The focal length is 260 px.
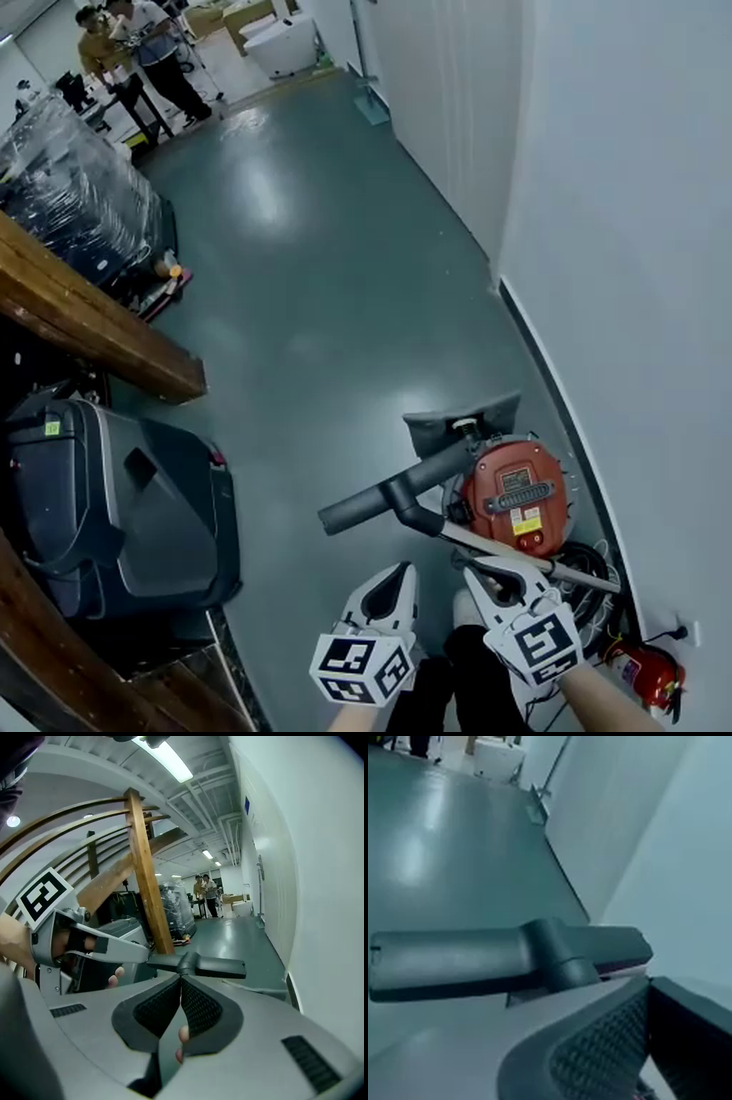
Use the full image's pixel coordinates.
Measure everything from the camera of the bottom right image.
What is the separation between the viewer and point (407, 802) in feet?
5.94

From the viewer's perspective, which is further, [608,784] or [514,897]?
[514,897]

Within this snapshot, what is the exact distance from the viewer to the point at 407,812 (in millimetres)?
1701

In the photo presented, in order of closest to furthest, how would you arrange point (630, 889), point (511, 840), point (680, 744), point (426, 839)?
point (680, 744) < point (630, 889) < point (426, 839) < point (511, 840)

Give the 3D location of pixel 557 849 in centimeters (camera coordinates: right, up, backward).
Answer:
(3.3, 43.2, -169.6)

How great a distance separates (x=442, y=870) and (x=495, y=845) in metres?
0.43

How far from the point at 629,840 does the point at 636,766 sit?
326 mm

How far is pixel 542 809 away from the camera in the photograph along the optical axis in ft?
7.22

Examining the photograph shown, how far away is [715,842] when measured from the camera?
24.06 inches

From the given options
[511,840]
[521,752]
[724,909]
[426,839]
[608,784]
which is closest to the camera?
[724,909]

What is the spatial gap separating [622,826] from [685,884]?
17.24 inches

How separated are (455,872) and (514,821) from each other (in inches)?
34.19

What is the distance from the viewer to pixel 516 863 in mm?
1578

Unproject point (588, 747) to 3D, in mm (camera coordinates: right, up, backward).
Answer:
(172, 998, -1366)

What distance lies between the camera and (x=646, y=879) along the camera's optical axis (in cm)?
89.2

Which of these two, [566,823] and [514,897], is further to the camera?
[566,823]

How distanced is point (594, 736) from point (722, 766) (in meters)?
1.01

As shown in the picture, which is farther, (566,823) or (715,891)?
(566,823)

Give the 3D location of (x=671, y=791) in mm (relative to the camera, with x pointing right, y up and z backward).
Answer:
(394, 427, -762)

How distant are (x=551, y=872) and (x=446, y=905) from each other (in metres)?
0.64

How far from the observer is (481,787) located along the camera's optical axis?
97.28 inches

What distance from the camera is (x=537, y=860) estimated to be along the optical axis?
1.66m

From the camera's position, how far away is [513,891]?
1.37 m
